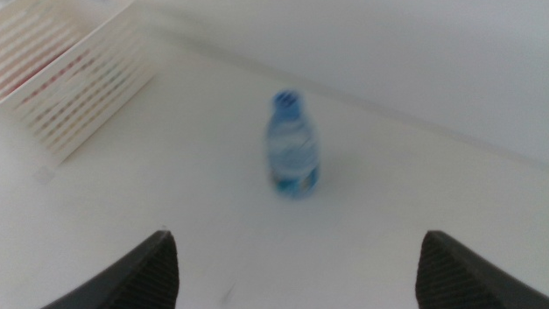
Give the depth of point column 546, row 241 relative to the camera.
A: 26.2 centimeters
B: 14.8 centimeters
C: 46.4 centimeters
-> C: 46.4 centimeters
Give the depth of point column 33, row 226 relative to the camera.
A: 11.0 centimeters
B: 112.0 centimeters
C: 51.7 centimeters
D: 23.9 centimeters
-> C: 51.7 centimeters
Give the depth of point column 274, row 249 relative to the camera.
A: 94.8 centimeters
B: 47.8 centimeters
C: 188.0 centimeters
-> B: 47.8 centimeters
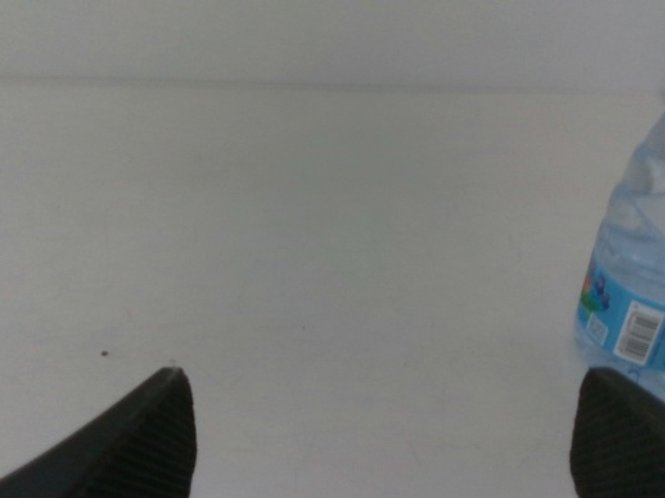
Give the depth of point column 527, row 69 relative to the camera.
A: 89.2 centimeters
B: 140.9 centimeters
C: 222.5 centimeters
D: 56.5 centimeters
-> D: 56.5 centimeters
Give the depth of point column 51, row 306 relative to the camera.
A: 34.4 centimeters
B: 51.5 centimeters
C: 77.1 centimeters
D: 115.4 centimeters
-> A: 34.4 centimeters
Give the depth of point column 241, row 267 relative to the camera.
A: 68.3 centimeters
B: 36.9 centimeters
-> B: 36.9 centimeters
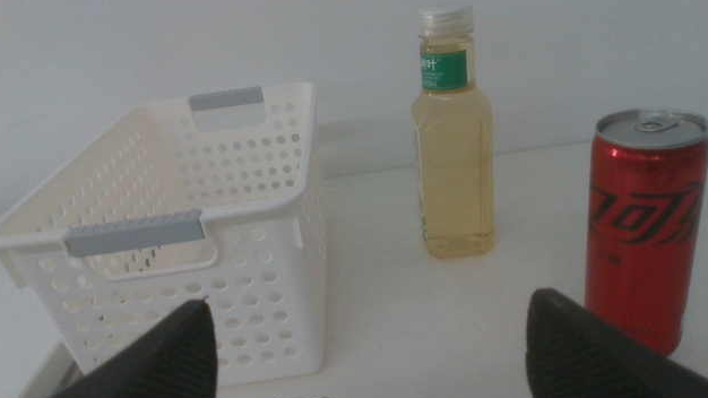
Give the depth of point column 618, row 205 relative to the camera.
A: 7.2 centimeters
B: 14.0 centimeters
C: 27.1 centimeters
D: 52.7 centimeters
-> C: 27.1 centimeters
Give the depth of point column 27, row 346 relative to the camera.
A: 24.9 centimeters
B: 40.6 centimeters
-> B: 40.6 centimeters
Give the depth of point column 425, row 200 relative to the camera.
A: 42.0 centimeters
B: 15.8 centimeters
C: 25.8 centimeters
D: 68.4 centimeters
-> A: 42.0 centimeters
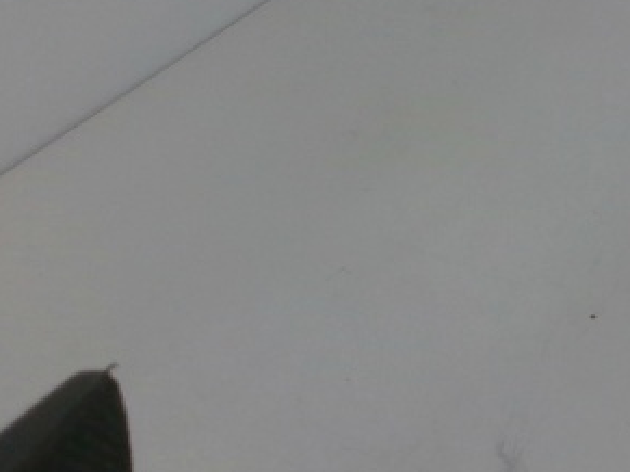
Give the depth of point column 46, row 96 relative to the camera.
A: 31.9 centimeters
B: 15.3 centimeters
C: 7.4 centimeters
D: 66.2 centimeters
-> D: 66.2 centimeters
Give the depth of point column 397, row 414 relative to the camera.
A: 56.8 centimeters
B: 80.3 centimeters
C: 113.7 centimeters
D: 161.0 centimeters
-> A: 56.8 centimeters
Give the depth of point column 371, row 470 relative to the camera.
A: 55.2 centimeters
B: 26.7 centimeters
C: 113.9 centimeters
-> A: 55.2 centimeters
